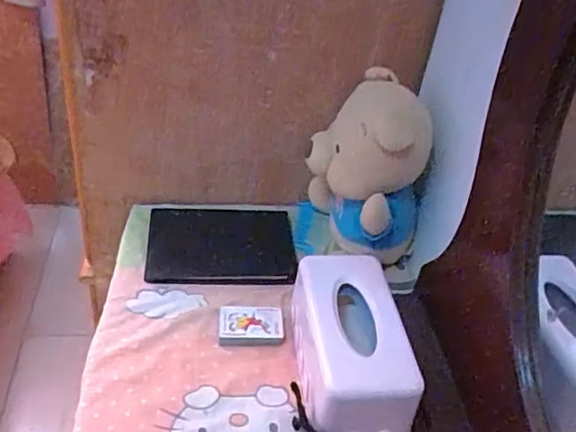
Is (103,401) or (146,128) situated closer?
(103,401)

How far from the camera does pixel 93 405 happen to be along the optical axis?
0.733 meters

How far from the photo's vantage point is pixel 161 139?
1.010 meters

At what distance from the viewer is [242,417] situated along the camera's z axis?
73.6 centimetres

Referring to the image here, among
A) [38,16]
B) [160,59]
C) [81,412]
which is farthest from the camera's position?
[38,16]

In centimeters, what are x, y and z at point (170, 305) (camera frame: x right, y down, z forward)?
(-17.1, 13.0, 87.3)

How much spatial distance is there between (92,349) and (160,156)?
37.0 centimetres

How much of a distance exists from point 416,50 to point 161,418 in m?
0.675

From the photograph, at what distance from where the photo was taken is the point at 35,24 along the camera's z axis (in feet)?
5.494

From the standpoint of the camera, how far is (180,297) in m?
0.890

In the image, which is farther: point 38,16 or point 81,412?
point 38,16

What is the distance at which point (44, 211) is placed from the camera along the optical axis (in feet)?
6.839

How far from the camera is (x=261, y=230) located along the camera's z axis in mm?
1010

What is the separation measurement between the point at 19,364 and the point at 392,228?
1327 mm

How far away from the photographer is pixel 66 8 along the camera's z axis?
0.956m

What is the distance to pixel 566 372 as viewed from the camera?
71.2cm

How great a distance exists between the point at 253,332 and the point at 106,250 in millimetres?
398

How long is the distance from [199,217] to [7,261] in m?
1.048

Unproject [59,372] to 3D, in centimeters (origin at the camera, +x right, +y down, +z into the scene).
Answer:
(-65.8, 45.1, 172.4)

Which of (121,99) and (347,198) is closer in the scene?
(347,198)

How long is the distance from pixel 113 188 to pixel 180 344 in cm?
37.4

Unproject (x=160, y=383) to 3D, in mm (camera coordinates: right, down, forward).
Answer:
(-164, 214, 766)

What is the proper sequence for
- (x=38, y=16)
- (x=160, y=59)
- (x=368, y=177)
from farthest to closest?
(x=38, y=16), (x=160, y=59), (x=368, y=177)
